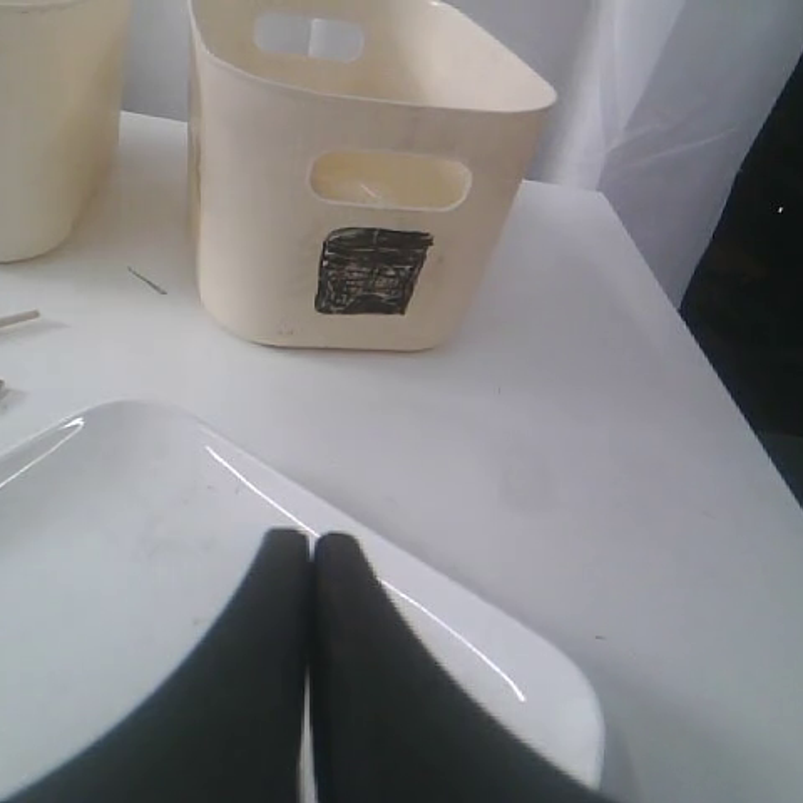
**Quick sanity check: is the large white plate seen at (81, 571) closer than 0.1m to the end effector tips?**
nope

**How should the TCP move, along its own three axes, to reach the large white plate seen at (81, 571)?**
left by 0.080m / down by 0.098m / forward by 0.152m

